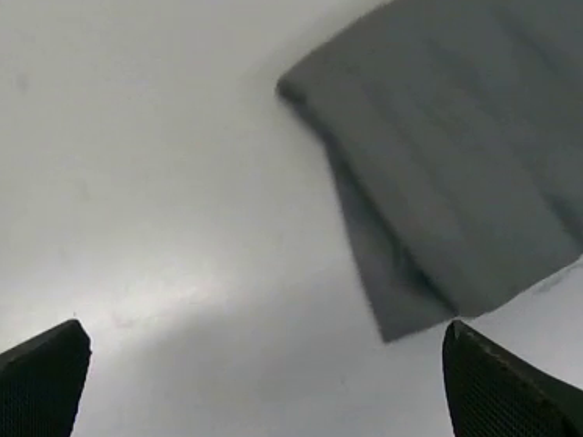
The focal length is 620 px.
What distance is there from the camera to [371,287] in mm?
407

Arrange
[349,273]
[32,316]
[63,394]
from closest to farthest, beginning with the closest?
[63,394]
[32,316]
[349,273]

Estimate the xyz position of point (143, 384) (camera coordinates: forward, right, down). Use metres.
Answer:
(0.380, -0.094, 0.105)

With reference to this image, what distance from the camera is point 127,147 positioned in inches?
15.89

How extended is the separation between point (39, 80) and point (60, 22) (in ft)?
0.137

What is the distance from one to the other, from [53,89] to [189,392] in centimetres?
21.5

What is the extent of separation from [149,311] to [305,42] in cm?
21.2

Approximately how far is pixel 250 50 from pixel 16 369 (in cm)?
35.1

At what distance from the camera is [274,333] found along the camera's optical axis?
39.8 cm

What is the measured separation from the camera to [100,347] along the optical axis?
1.247ft

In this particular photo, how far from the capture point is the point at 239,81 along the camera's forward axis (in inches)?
16.66

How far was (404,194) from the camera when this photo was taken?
15.96 inches

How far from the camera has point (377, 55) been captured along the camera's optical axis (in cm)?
39.9

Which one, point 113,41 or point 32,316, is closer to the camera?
point 32,316

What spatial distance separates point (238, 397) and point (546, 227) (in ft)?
0.750

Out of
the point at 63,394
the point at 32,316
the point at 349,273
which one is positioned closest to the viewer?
the point at 63,394

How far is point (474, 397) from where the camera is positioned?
12.0 centimetres

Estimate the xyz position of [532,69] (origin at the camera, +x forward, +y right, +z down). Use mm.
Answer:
(427, 165, -101)

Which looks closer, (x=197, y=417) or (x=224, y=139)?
(x=197, y=417)

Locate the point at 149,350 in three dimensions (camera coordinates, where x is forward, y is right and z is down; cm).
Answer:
(38.4, -9.0, 8.4)

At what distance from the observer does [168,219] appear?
400 mm

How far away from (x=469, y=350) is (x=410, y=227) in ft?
0.915
